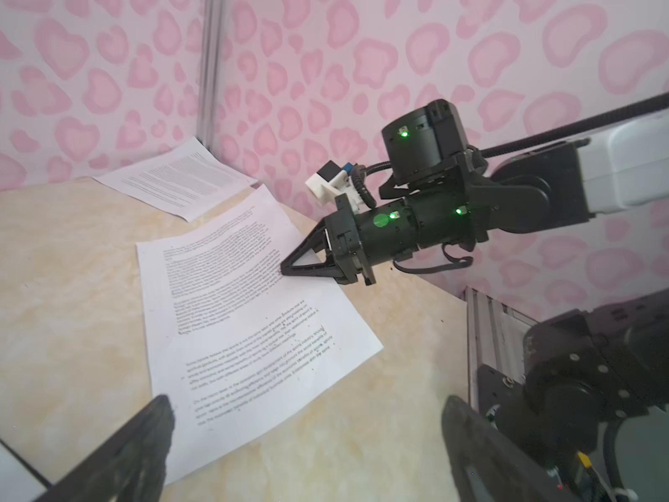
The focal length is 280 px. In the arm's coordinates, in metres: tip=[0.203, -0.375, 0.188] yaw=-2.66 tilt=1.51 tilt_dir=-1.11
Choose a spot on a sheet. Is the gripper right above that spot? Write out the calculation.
Sheet: pixel (257, 337)
Going straight down, the gripper lands: below the image
Offset right in the image ≈ -0.007 m
Offset up in the image ≈ 0.189 m
Image right, in the arm's axes = (cos(yaw), sin(yaw)) = (cos(-2.66), sin(-2.66)) = (-0.886, -0.463)
Image up, in the arm's axes = (-sin(yaw), cos(yaw)) = (0.463, -0.886)
Move = offset right × image right + offset up × image up = -0.007 × (-0.886, -0.463) + 0.189 × (0.463, -0.886) = (0.094, -0.164) m
Target = tip + move = (0.203, -0.375) + (0.094, -0.164) = (0.297, -0.539) m
Distance to move = √(0.094² + (-0.164)²) = 0.189 m
Lined up (within 0.02 m)? 0.189 ≥ 0.02, so no
